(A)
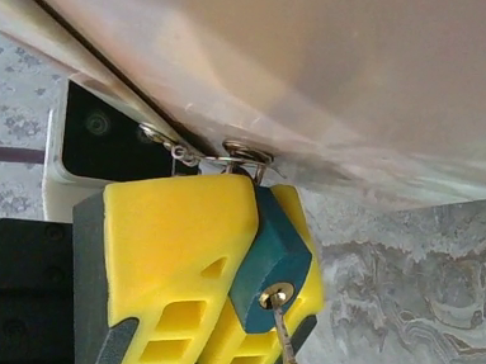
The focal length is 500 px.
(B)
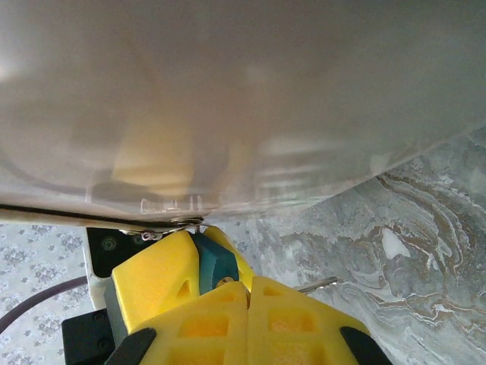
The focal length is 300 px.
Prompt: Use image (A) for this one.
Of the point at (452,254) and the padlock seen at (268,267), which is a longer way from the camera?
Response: The point at (452,254)

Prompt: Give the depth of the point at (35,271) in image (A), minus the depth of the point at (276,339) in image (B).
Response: 9.6 cm

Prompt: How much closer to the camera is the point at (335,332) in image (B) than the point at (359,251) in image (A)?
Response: 28.5 cm

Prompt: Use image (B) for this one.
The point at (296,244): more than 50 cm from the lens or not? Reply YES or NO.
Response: NO

